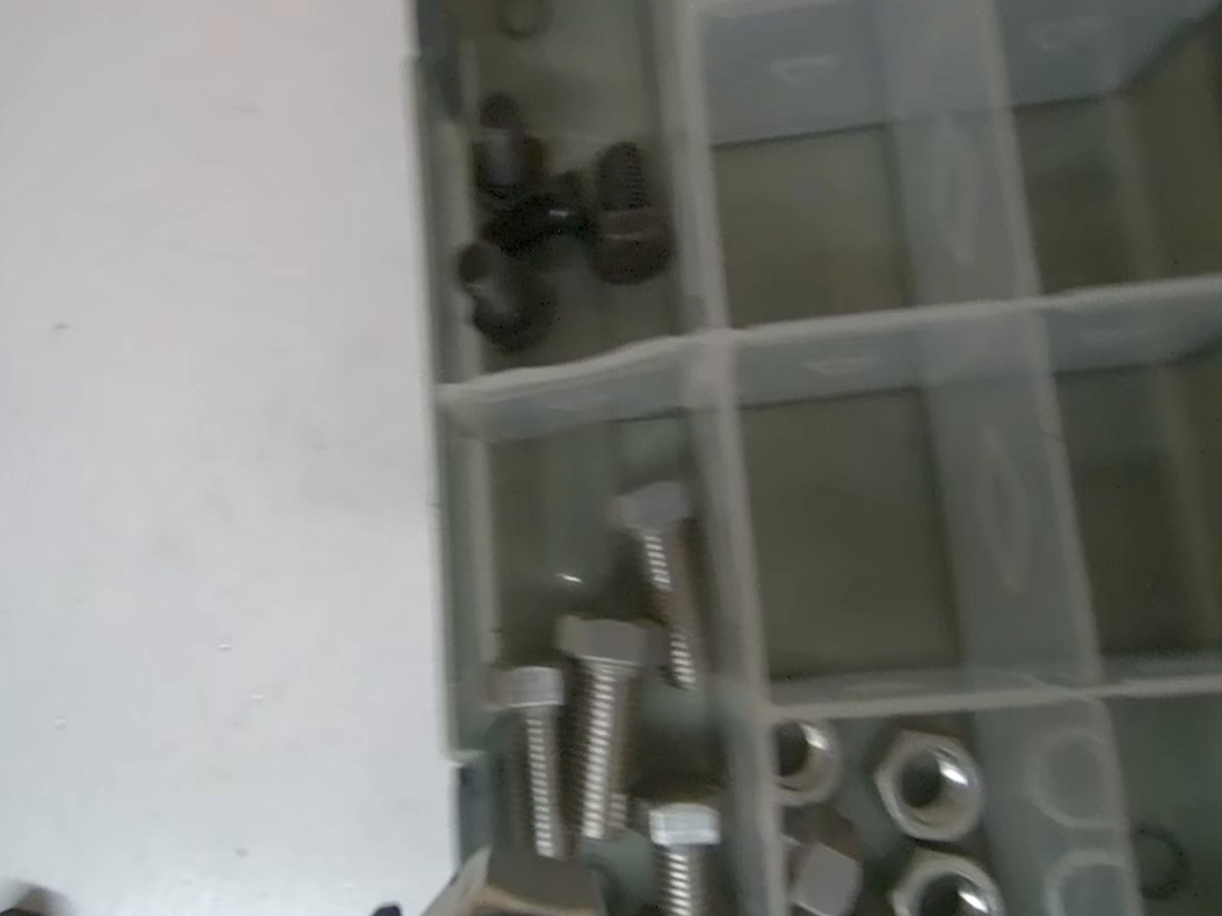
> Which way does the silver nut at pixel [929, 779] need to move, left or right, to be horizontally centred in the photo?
left
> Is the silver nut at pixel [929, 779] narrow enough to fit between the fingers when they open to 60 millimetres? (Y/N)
Y
